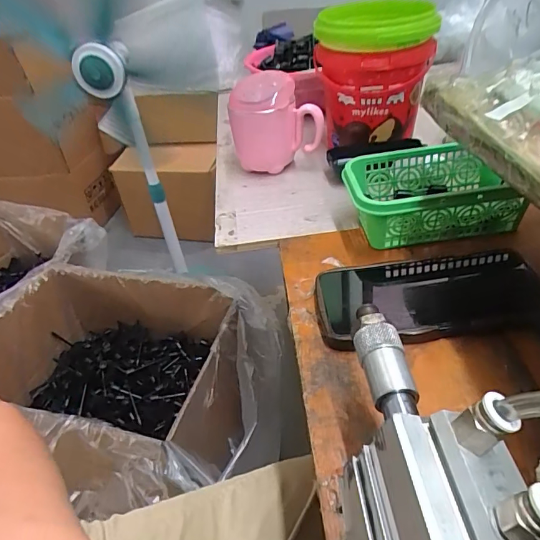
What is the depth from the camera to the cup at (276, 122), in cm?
52.4
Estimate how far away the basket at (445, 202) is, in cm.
40.2
